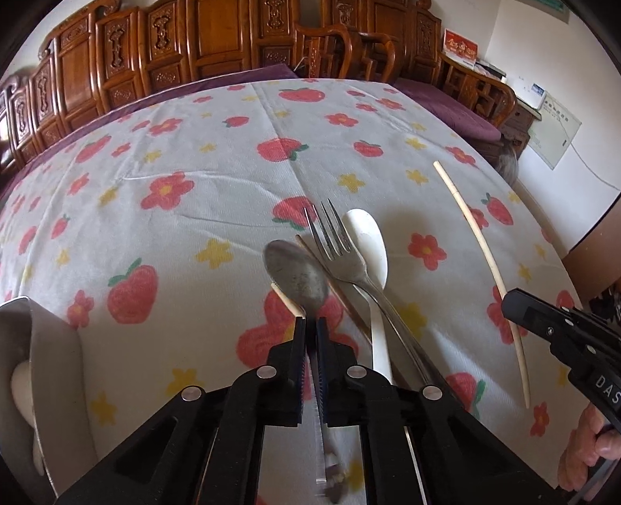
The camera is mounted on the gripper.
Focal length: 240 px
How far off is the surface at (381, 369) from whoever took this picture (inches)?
4.7 in
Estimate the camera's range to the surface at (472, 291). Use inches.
6.5 in
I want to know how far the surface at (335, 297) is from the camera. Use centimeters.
15.4 cm
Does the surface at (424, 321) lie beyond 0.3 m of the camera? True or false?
false
